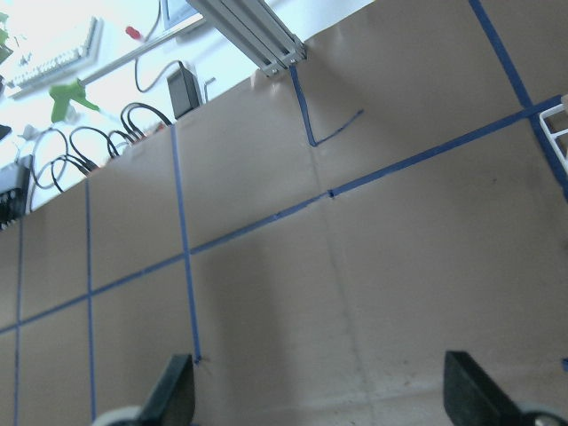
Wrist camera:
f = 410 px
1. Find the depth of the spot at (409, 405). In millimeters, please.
424
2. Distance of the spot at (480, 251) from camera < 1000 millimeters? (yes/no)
yes
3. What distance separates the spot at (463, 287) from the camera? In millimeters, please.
421
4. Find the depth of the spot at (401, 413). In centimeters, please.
42.6
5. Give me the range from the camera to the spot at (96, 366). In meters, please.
0.690
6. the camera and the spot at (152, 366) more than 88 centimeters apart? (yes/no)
no
